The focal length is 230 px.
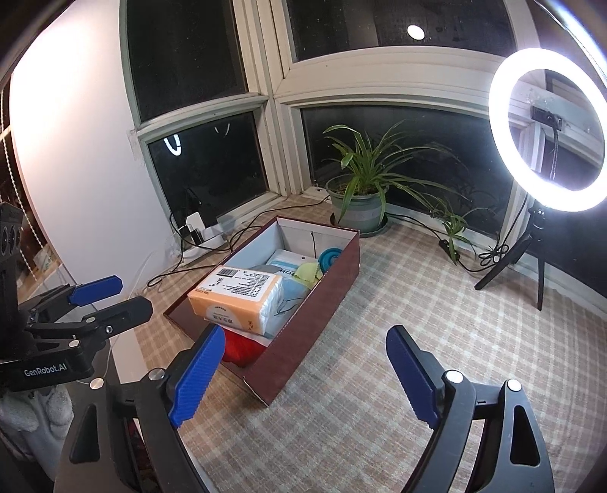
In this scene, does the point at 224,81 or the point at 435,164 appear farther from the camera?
the point at 224,81

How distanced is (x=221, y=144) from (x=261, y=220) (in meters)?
0.28

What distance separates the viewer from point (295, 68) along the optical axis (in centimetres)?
50.0

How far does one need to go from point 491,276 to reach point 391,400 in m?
0.31

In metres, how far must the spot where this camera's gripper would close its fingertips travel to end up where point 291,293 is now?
0.25

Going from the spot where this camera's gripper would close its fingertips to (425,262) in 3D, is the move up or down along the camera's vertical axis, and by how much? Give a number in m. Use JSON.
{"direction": "up", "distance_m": 0.036}

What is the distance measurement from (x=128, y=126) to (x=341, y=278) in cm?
57.3

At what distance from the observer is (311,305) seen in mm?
311

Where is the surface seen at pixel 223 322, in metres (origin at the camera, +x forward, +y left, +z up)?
(0.286, 0.106, -0.078)

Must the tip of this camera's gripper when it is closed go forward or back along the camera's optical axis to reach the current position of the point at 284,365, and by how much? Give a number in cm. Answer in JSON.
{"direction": "forward", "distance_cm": 15.9}

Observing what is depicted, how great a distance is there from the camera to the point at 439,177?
18.87 inches

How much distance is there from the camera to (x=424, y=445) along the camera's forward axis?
19.8 cm

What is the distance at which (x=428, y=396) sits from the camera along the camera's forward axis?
2.51 inches

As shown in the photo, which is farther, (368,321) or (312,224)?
(312,224)

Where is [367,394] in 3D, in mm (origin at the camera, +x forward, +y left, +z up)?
(276, -87, -182)

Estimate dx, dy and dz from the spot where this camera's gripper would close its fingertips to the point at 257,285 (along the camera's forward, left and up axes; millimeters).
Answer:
(170, 63, 6)

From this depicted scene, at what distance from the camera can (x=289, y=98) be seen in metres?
0.58

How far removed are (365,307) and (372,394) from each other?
161 mm

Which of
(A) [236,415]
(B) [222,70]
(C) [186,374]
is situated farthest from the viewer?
(B) [222,70]

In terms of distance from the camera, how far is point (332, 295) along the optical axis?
0.37 m

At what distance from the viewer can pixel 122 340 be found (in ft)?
1.29

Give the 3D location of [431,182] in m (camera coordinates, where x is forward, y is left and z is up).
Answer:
(0.448, -0.285, 0.179)

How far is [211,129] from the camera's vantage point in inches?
22.40

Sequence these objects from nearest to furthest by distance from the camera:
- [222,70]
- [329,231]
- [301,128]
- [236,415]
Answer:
[236,415]
[329,231]
[222,70]
[301,128]

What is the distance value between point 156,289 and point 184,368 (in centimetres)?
56.4

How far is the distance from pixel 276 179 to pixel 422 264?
1.845 ft

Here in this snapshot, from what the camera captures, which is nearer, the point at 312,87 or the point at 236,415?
the point at 236,415
